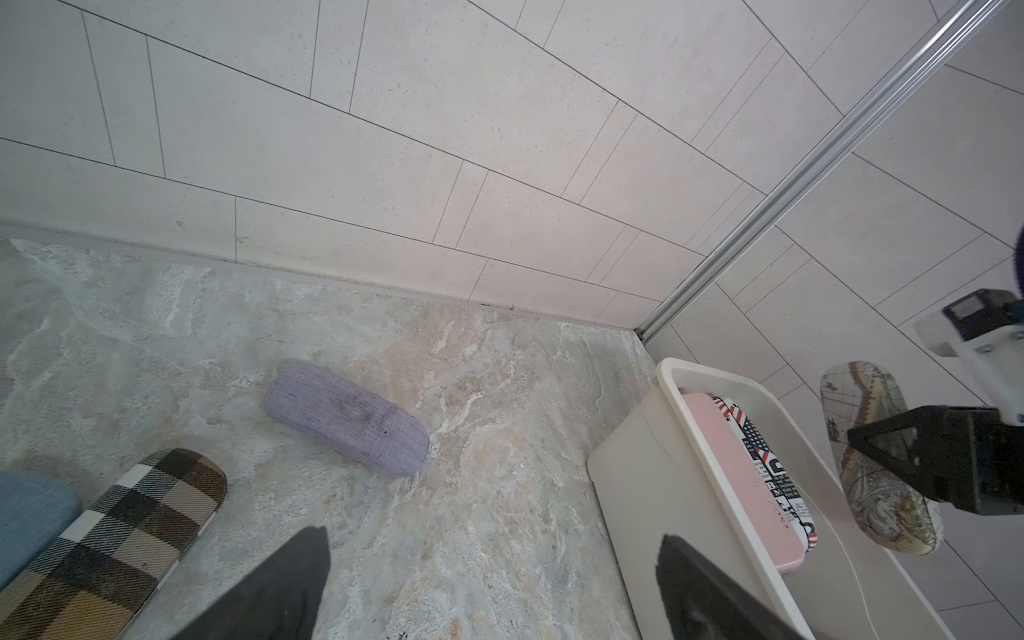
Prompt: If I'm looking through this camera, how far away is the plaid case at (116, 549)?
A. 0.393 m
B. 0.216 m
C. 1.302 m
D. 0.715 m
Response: B.

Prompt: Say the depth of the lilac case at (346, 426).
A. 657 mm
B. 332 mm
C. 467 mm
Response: B.

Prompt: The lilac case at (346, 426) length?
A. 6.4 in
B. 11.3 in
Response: A.

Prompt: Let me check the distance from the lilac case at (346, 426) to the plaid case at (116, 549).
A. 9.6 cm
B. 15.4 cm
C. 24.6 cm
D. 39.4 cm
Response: B.

